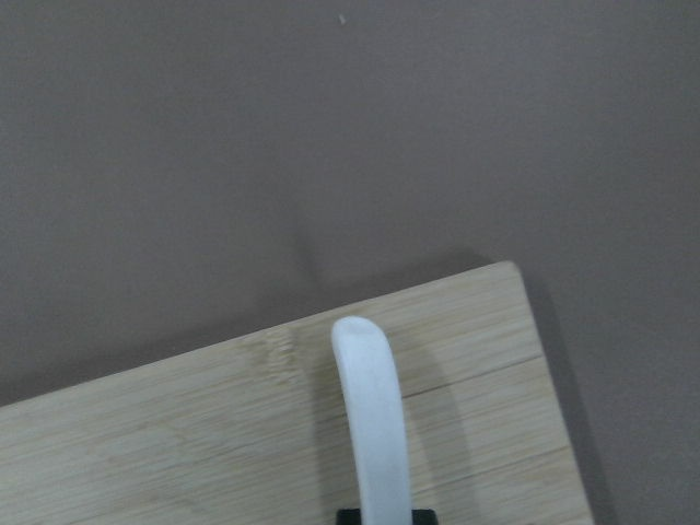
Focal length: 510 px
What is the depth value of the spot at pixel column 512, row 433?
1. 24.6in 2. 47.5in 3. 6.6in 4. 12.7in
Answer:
3
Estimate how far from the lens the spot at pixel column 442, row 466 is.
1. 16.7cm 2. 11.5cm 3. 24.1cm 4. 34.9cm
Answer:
1
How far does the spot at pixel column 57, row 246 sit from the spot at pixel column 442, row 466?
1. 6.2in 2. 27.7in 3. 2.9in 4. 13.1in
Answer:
1
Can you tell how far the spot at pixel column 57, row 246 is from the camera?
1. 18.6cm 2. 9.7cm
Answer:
1
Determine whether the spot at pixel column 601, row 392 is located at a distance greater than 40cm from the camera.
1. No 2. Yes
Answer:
1
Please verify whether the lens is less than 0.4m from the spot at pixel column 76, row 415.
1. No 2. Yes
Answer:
2
